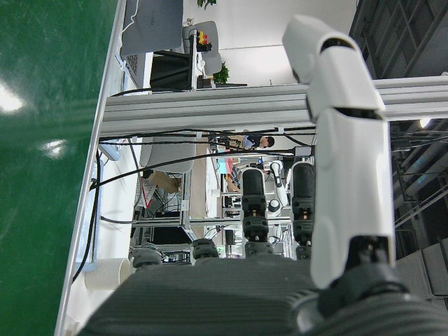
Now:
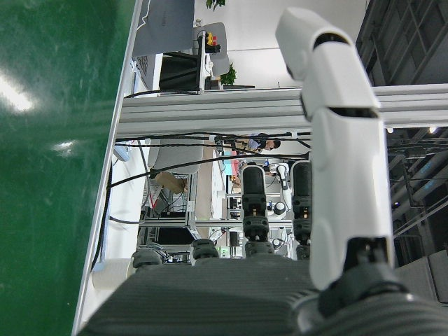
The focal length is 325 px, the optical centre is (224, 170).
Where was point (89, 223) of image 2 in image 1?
[73, 220]
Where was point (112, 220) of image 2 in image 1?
[103, 220]
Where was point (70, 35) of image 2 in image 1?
[47, 31]
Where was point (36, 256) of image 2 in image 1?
[14, 253]
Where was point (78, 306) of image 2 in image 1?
[61, 303]
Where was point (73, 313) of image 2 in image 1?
[56, 310]
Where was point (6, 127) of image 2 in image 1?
out of view
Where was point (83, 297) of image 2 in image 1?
[67, 294]
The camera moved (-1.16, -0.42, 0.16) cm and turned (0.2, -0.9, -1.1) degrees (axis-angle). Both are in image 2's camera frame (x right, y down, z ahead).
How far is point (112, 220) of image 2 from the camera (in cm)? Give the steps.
In image 1: (103, 220)
Lens distortion: small
Without the rotation = (103, 220) rotated by (-0.2, 0.9, 1.1) degrees = (108, 219)
Parallax in x = 108 − 112 = -4 px, too small to triangulate
Depth by eye ≈ 96.7 cm
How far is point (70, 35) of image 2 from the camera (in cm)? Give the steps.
In image 1: (47, 31)
Lens distortion: small
Without the rotation = (47, 31) rotated by (-0.2, 0.9, 1.1) degrees = (56, 30)
Parallax in x = 56 − 70 = -14 px
Pixels from centre = 56 − 224 = -168 px
Depth = (focal length × move right − pixels from centre × move ahead) ÷ parallax = (325 × (-1.16) − (-168) × 0.16) ÷ (-14) = (-377 − (-26.88)) ÷ (-14) = -350.12 ÷ (-14) = 25.0 cm
